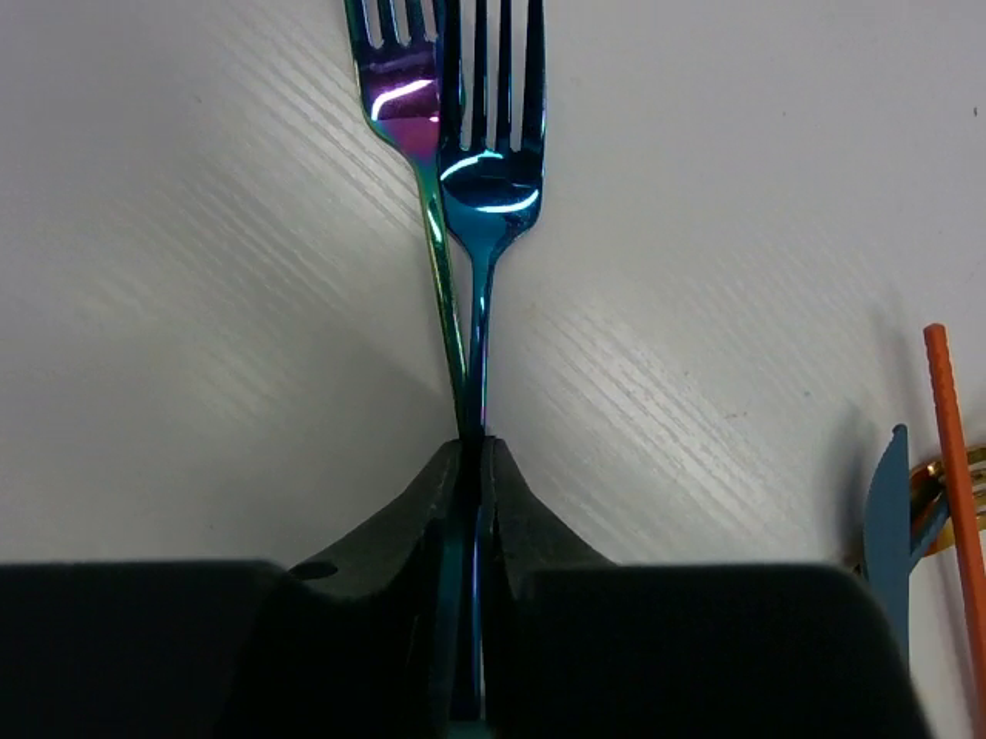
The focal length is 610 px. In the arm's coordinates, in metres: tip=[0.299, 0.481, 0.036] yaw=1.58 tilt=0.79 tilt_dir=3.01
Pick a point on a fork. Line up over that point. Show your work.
Fork: at (490, 183)
Going straight down, the gripper lands at: (473, 450)
Gap right in the picture ~ 0.004 m
Gap up in the picture ~ 0.062 m
Picture right, in the arm's axes = (cos(yaw), sin(yaw)) = (cos(1.58), sin(1.58)) = (-0.009, 1.000)
Picture up, in the arm's axes = (-sin(yaw), cos(yaw)) = (-1.000, -0.009)
Move = gap right * picture right + gap up * picture up = 0.004 * (-0.009, 1.000) + 0.062 * (-1.000, -0.009) = (-0.062, 0.003) m
Goal = tip + move = (0.299, 0.481) + (-0.062, 0.003) = (0.237, 0.484) m
Distance to move = sqrt((-0.062)**2 + 0.003**2) = 0.062 m
Already lined up (within 0.02 m)? 0.062 >= 0.02, so no
